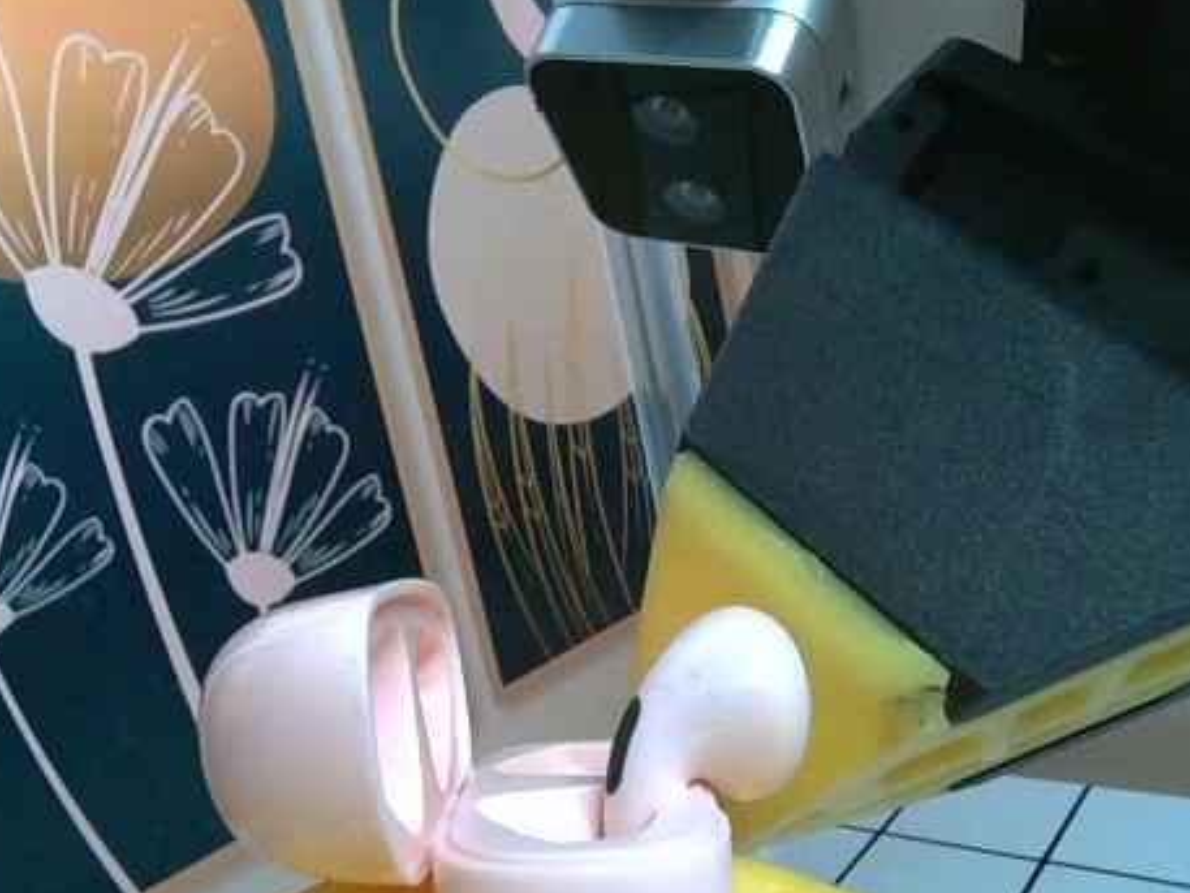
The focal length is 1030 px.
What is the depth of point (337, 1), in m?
0.640
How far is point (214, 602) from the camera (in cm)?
57.0
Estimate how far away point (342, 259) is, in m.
0.638
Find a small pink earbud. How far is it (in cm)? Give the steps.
Location: (717, 717)
Edge pixels: (673, 641), (715, 789)
Size in pixels = sqrt((715 - 673)^2 + (789 - 641)^2) = 154 px
Physical size: about 1.1 cm
Depth = focal length * physical size / size in pixels = 1030 * 1.1 / 154 = 7.4 cm
